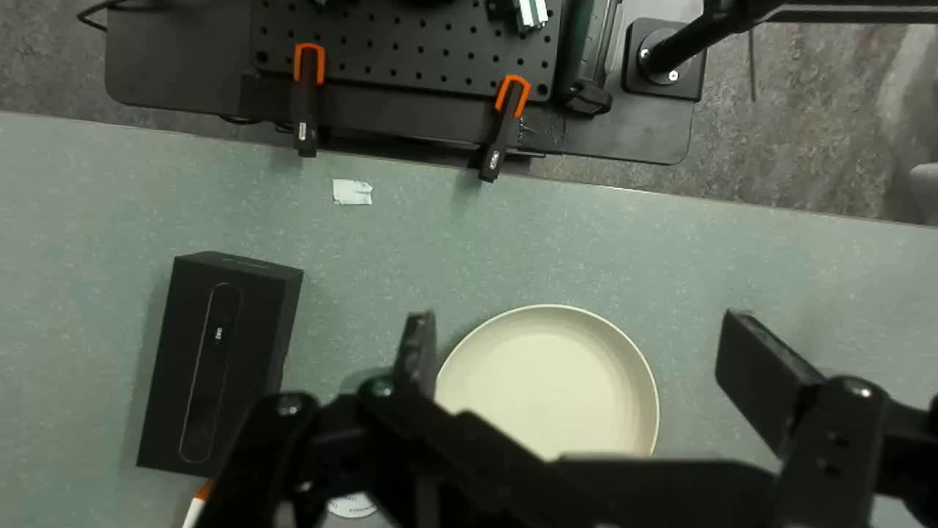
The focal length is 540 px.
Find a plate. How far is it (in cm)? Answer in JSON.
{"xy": [545, 371], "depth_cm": 60.4}
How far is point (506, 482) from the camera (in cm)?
8.2
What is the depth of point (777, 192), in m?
1.440
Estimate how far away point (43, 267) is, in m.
0.555
